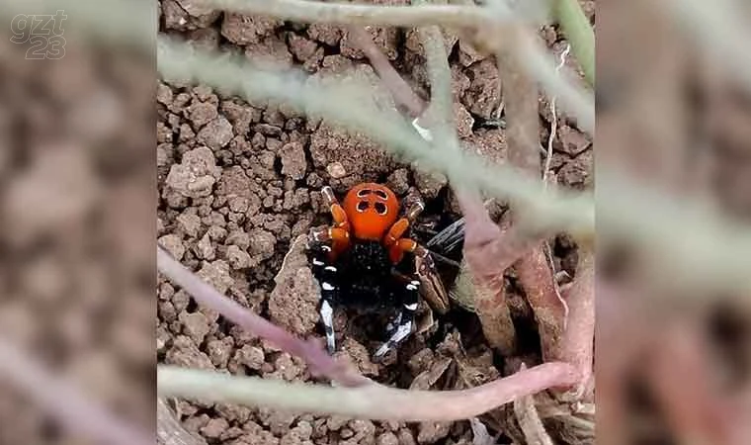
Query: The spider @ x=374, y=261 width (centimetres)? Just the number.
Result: 0.9
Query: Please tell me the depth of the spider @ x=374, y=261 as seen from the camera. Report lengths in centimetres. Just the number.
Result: 12.3
